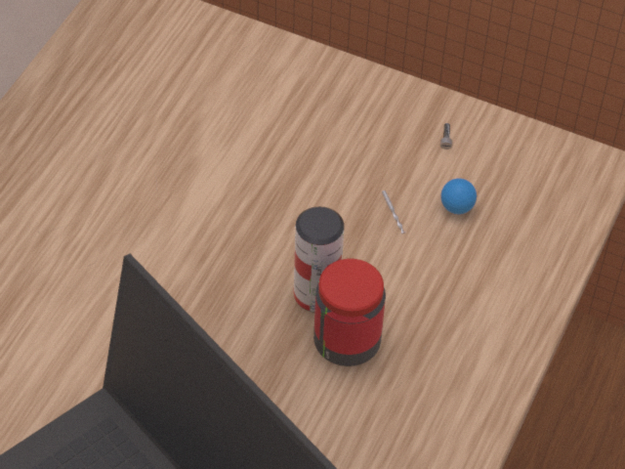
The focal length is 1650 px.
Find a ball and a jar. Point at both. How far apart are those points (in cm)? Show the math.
Ball: pixel (458, 195), depth ≈ 194.0 cm
Jar: pixel (349, 312), depth ≈ 175.1 cm
Gap in the image plane ≈ 18.4 cm
Depth gap = 194.0 - 175.1 = 18.9 cm
Distance = sqrt(gap in the image plane^2 + depth gap^2) = sqrt(18.4^2 + 18.9^2) = 26.4 cm
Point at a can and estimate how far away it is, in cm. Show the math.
Pixel: (315, 250)
Edge pixels: (295, 258), (341, 259)
Size in pixels = sqrt((341 - 295)^2 + (259 - 258)^2) = 46 px
Actual size ≈ 5.0 cm
Distance from the camera = focal length * actual size / size in pixels = 1650 * 5.0 / 46 = 179.3 cm
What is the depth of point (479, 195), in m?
1.990
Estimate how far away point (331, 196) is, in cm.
198.3
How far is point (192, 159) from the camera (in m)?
2.014
